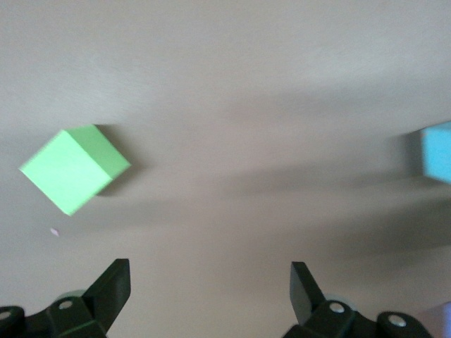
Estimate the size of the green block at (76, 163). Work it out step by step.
Actual size ≈ 8.2 cm
Endpoints: (44, 193), (106, 138)
Size in the image = √((106 − 44)² + (193 − 138)²) = 83 px
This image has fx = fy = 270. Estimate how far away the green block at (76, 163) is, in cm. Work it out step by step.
Distance = focal length × actual size / size in the image = 270 × 8.2 / 83 = 26.7 cm
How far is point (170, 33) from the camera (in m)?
0.287
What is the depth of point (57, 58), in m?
0.288
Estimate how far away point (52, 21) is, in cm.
28.0
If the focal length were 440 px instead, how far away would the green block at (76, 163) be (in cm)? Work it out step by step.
Distance = focal length × actual size / size in the image = 440 × 8.2 / 83 = 43.5 cm
